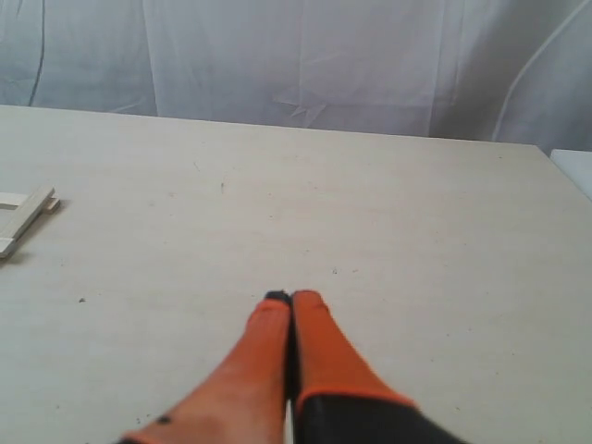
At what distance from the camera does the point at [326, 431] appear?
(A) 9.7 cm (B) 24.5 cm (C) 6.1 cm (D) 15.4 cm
(C)
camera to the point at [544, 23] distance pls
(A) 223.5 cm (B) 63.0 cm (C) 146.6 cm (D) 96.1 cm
(B)
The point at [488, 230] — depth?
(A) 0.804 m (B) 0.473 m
(B)
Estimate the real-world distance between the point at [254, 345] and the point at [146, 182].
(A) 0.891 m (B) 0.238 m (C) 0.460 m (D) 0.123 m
(C)
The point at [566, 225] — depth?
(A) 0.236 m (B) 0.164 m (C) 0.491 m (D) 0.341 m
(C)
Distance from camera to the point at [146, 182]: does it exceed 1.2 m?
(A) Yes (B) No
(B)
